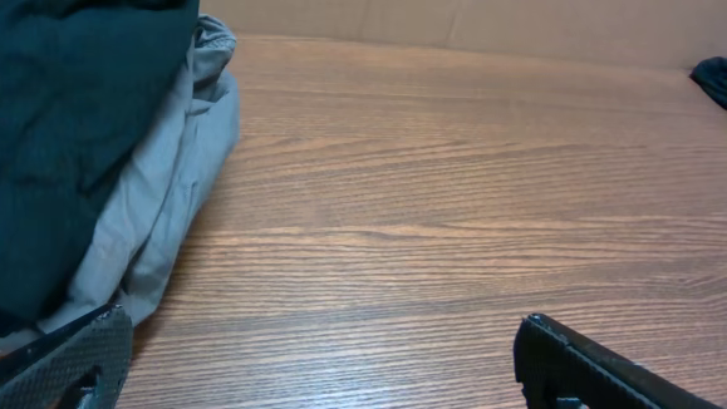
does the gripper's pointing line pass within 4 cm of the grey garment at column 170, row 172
No.
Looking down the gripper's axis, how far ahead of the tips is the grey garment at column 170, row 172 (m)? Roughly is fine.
0.12 m.
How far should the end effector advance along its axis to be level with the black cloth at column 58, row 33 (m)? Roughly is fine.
0.11 m.
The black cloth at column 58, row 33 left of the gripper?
Yes.
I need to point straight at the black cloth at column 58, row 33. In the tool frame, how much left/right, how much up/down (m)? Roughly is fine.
Left 0.11 m, up 0.05 m.
